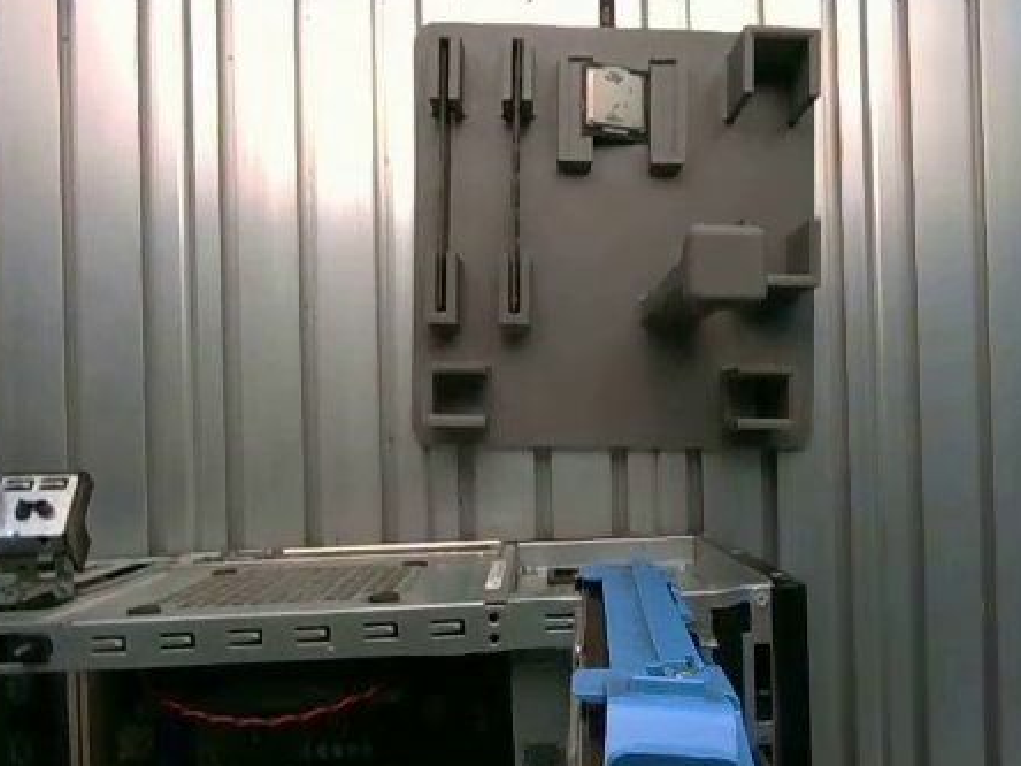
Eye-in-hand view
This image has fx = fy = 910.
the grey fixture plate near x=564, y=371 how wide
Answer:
20.1 centimeters
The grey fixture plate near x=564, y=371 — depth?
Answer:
46.8 centimeters
